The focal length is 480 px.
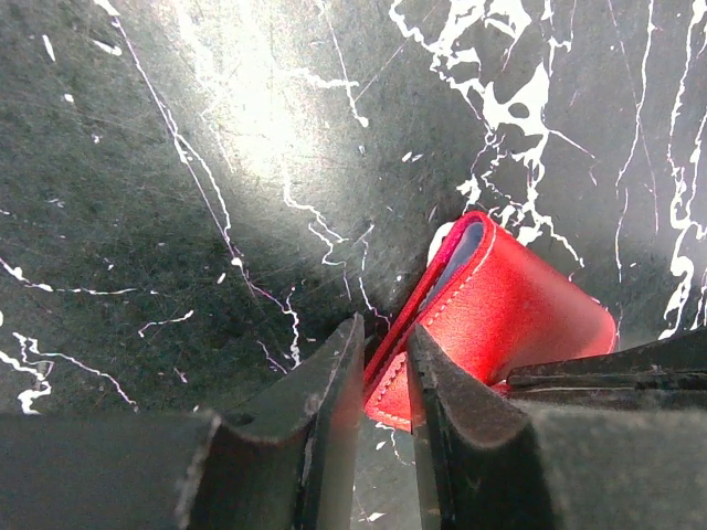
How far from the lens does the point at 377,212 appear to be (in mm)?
136

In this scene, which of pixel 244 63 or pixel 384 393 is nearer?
pixel 244 63

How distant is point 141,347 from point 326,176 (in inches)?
2.43

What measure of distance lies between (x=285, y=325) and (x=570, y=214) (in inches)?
4.70

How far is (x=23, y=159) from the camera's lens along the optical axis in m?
0.092

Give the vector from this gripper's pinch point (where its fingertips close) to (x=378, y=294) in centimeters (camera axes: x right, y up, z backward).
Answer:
(-0.1, 1.0, 0.0)

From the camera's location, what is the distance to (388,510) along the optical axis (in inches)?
8.10

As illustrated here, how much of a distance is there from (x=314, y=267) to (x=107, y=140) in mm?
58

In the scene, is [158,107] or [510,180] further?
[510,180]

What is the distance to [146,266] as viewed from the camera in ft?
0.365

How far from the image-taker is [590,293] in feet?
0.705

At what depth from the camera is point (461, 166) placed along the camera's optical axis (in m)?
0.144

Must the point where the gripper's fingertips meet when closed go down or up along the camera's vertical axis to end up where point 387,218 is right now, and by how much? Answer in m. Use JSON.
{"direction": "up", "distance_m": 0.033}

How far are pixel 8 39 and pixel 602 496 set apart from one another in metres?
0.106

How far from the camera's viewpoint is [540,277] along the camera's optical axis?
0.162 m

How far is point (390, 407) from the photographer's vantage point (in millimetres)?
157

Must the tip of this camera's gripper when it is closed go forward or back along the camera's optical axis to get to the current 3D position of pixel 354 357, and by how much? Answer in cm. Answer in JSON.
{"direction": "back", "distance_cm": 2.4}

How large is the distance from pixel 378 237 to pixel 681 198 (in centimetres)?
17.5

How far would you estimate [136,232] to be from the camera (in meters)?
0.107

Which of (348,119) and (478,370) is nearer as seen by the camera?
(348,119)

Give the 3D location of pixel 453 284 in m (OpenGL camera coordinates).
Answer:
(0.031, -0.006, -0.147)

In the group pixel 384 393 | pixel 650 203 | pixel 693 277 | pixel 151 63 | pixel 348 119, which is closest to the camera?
pixel 151 63

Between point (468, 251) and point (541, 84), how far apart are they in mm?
57

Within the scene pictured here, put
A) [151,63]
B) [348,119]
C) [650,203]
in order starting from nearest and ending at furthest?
[151,63], [348,119], [650,203]

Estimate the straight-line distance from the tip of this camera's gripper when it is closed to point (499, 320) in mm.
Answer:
42

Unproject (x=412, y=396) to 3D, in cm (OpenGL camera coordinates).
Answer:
(1.6, -3.5, -12.5)

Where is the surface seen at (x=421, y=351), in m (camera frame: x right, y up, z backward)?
(0.016, -0.021, -0.113)
